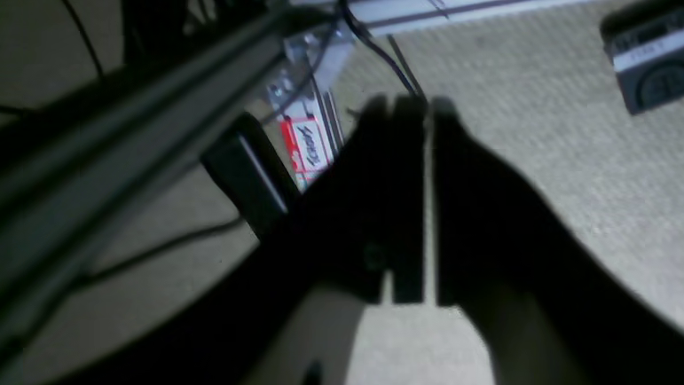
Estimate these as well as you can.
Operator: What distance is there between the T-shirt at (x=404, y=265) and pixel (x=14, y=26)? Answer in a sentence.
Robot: I can't spot any T-shirt.
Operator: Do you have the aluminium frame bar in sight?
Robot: yep
